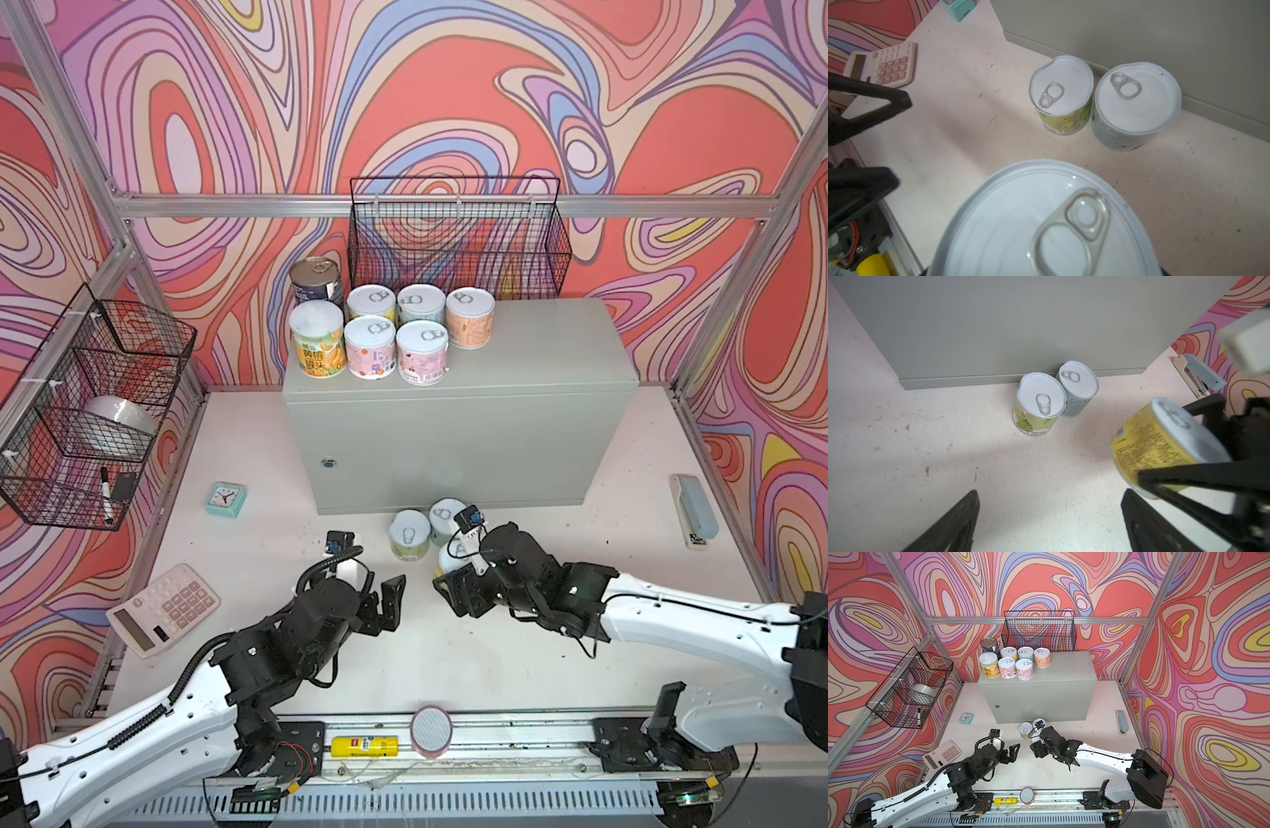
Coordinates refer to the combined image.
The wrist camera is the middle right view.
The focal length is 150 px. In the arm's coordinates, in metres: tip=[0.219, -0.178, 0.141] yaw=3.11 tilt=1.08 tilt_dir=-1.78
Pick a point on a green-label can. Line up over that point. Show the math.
Green-label can: pixel (1038, 409)
Going straight down, the gripper lands at: (1015, 511)
Gap right in the picture ≈ 0.009 m
Gap up in the picture ≈ 0.108 m
Picture right, in the arm's axes = (cos(yaw), sin(yaw)) = (cos(3.11), sin(3.11)) = (-1.000, 0.032)
Picture up, in the arm's axes = (-sin(yaw), cos(yaw)) = (-0.032, -1.000)
Move = gap right × picture right + gap up × picture up = 0.009 × (-1.000, 0.032) + 0.108 × (-0.032, -1.000) = (-0.012, -0.108) m
Target = tip + move = (0.219, -0.178) + (-0.012, -0.108) = (0.207, -0.286) m
Length of the move = √((-0.012)² + (-0.108)²) = 0.109 m
Lined up before moving (within 0.02 m)? 0.109 ≥ 0.02, so no
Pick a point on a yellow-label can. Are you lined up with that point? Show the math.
Yellow-label can: pixel (1157, 443)
Going straight down, the gripper lands at: (1015, 511)
Gap right in the picture ≈ 0.092 m
Gap up in the picture ≈ 0.040 m
Picture right, in the arm's axes = (cos(yaw), sin(yaw)) = (cos(3.11), sin(3.11)) = (-1.000, 0.032)
Picture up, in the arm's axes = (-sin(yaw), cos(yaw)) = (-0.032, -1.000)
Move = gap right × picture right + gap up × picture up = 0.092 × (-1.000, 0.032) + 0.040 × (-0.032, -1.000) = (-0.093, -0.037) m
Target = tip + move = (0.219, -0.178) + (-0.093, -0.037) = (0.126, -0.215) m
Length of the move = √((-0.093)² + (-0.037)²) = 0.100 m
Lined up (within 0.02 m)? 0.100 ≥ 0.02, so no
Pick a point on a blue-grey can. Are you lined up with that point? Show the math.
Blue-grey can: pixel (1078, 388)
Going straight down, the gripper lands at: (1015, 511)
Gap right in the picture ≈ 0.073 m
Gap up in the picture ≈ 0.159 m
Picture right, in the arm's axes = (cos(yaw), sin(yaw)) = (cos(3.11), sin(3.11)) = (-1.000, 0.032)
Picture up, in the arm's axes = (-sin(yaw), cos(yaw)) = (-0.032, -1.000)
Move = gap right × picture right + gap up × picture up = 0.073 × (-1.000, 0.032) + 0.159 × (-0.032, -1.000) = (-0.078, -0.157) m
Target = tip + move = (0.219, -0.178) + (-0.078, -0.157) = (0.141, -0.335) m
Length of the move = √((-0.078)² + (-0.157)²) = 0.175 m
Lined up (within 0.02 m)? 0.175 ≥ 0.02, so no
